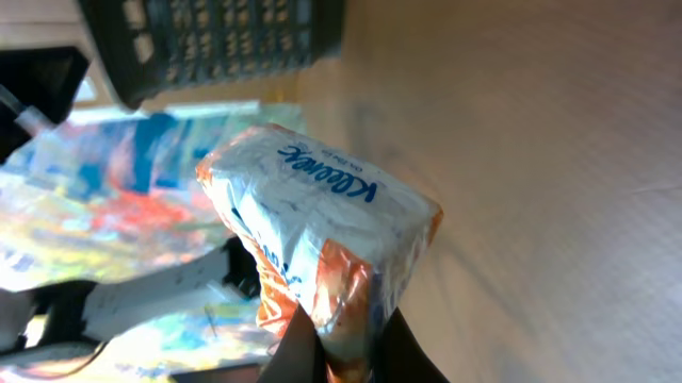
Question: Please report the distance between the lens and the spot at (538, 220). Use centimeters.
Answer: 16 cm

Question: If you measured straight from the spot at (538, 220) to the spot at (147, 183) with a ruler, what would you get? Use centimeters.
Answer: 108 cm

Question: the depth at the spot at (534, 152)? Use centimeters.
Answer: 16 cm

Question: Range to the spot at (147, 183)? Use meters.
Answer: 1.02 m

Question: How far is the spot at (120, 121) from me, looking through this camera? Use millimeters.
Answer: 889 mm

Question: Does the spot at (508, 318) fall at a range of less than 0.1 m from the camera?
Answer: No

